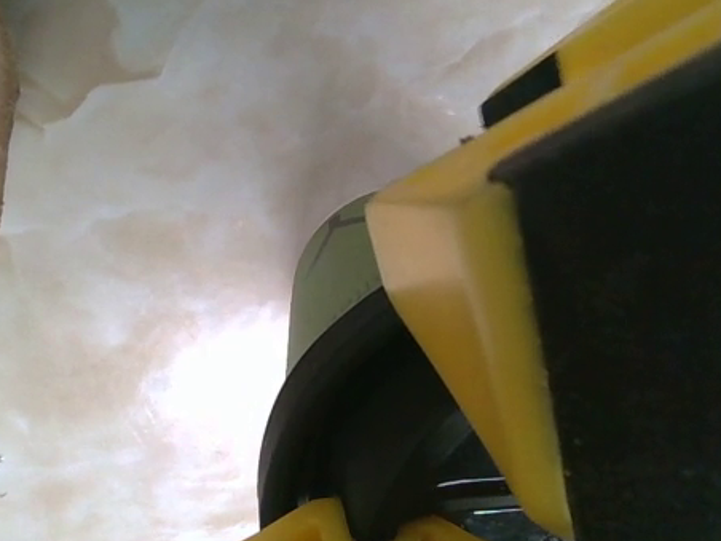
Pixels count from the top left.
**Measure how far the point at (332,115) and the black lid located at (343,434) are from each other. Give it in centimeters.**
11.5 cm

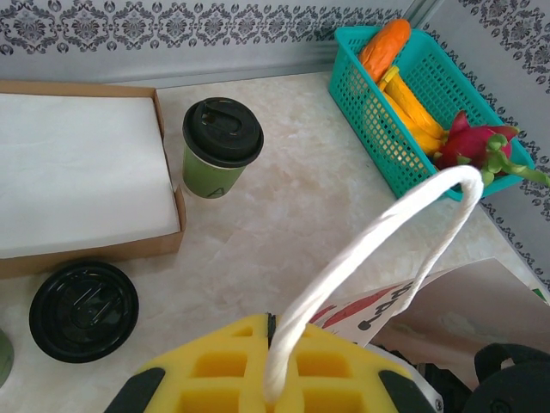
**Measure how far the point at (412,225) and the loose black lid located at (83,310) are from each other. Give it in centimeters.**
48.1 cm

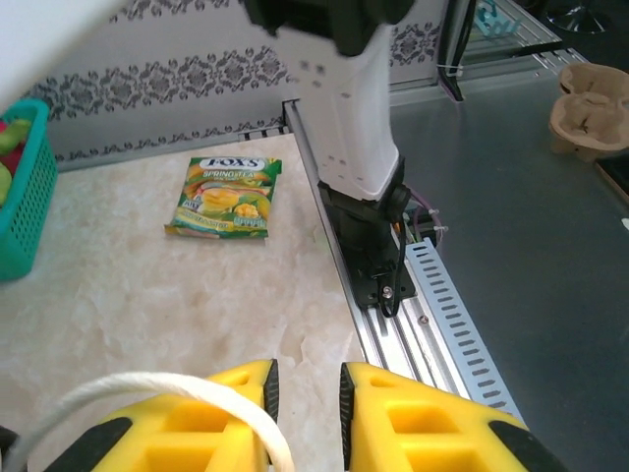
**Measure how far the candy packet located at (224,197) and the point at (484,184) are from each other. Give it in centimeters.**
36.9 cm

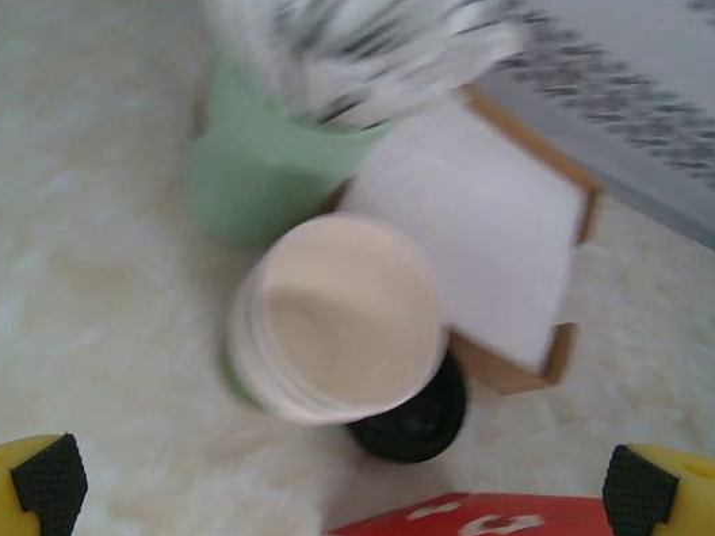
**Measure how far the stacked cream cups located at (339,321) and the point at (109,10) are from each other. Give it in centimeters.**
30.5 cm

